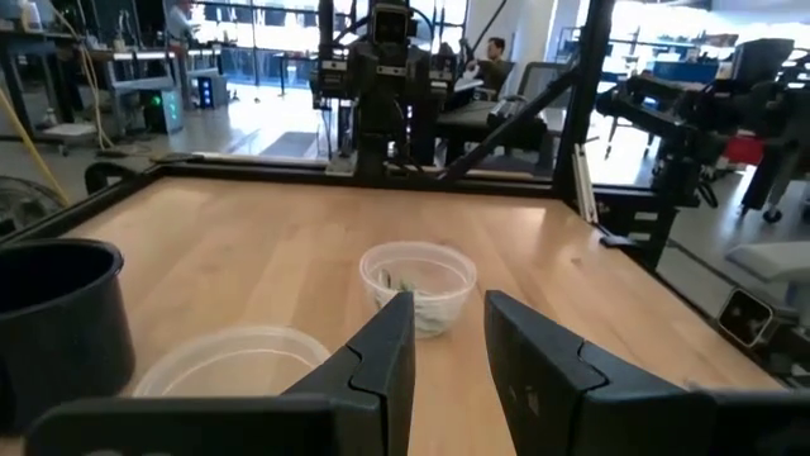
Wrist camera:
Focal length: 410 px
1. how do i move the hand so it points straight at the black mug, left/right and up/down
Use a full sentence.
The end effector points straight at the black mug after shifting 8.5 in to the left and 3.5 in down.
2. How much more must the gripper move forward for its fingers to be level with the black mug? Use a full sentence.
Only counting the approach direction, the black mug is forward of the fingertip plane by 4.3 in.
